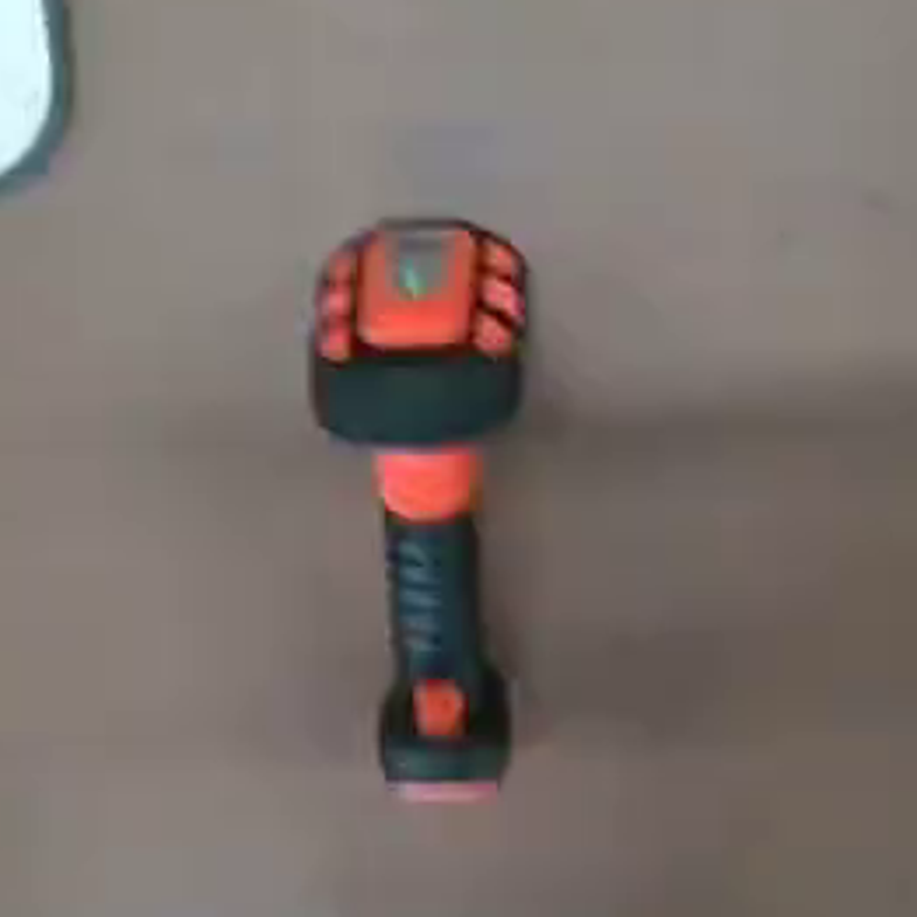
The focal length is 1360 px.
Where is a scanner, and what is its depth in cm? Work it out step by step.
Pixel: (414, 495)
Edge pixels: (399, 794), (425, 221)
Size in the image = sqrt((425 - 399)**2 + (794 - 221)**2) = 574 px
Real size ~ 19.9 cm
Distance from the camera = focal length * real size / size in the image = 1360 * 19.9 / 574 = 47.1 cm
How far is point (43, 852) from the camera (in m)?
0.566
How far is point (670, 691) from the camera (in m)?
0.542
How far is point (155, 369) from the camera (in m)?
0.514
